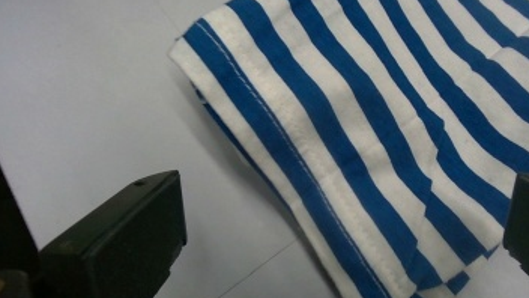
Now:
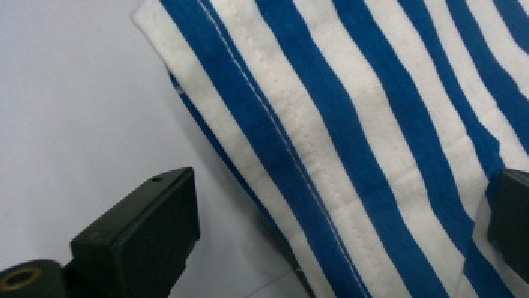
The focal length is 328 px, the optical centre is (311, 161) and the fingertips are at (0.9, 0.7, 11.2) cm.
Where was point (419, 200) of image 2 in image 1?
[385, 167]
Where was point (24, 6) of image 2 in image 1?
[59, 54]
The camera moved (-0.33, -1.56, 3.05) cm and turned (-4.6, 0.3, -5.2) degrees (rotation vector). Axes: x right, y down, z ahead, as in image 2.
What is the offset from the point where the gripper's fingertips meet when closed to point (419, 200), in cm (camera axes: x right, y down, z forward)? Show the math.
Match in image 1: (385, 167)
Lens distortion: small
Corrected for the turn = (385, 167) rotated by (4.6, -0.3, 5.2) degrees = (384, 147)
Disparity in y = 147 − 200 = -53 px
Pixels from centre = 147 − 161 = -14 px
Depth = (focal length × move down − pixels from centre × move ahead) ÷ disparity = (328 × (-1.56) − (-14) × 3.05) ÷ (-53) = (-511.68 − (-42.7)) ÷ (-53) = -468.98 ÷ (-53) = 8.8 cm
Right of the camera = (x − centre x) × depth ÷ focal length = (419 − 311) × 8.8 ÷ 328 = 2.9 cm
Down from the camera = (y − centre y) × depth ÷ focal length = (200 − 161) × 8.8 ÷ 328 = 1.0 cm
Offset = (right, down, depth) − fingertips = (2.9, 1.0, 8.8) − (0.9, 0.7, 11.2) = (2.0, 0.3, -2.4) cm
Between the fingers? maybe
